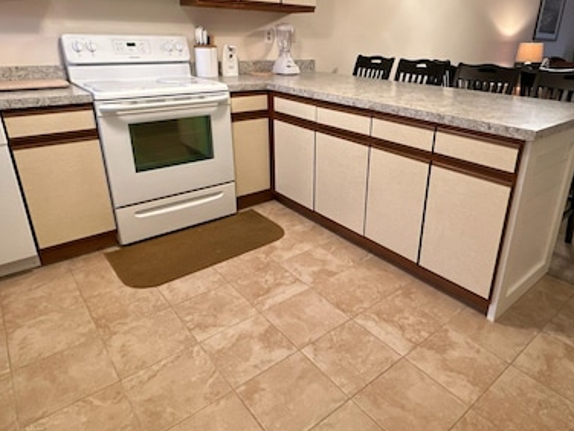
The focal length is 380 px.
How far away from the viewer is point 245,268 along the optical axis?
2.25 m

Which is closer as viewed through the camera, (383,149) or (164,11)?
(383,149)

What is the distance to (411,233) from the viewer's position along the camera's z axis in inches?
77.6

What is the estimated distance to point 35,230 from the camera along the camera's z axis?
7.22ft

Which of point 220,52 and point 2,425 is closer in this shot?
point 2,425

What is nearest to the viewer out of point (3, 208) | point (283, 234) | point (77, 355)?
point (77, 355)

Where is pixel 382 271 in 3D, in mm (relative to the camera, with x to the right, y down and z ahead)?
(562, 308, 2167)

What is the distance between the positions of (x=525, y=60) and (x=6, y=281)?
6.41m

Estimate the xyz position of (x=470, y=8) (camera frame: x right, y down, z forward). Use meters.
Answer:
(2.37, -2.66, 4.45)

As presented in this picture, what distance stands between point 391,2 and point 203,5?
2.18 metres

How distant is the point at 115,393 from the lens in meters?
1.55

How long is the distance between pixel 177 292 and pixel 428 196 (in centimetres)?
136

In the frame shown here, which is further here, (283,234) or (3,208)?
(283,234)

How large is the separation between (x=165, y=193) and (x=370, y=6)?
2703mm

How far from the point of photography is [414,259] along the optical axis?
2.01 m

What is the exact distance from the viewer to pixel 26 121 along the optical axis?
1.97 meters

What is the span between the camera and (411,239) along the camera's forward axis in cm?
198

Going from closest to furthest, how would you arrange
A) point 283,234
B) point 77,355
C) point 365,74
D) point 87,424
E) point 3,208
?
point 87,424 → point 77,355 → point 3,208 → point 283,234 → point 365,74

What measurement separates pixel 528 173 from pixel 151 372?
169 centimetres

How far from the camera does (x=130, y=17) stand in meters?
2.53

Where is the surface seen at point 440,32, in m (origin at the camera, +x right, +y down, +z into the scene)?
(1.88, -2.22, 4.28)

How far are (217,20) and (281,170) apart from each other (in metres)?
1.23

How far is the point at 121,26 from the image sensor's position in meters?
2.53
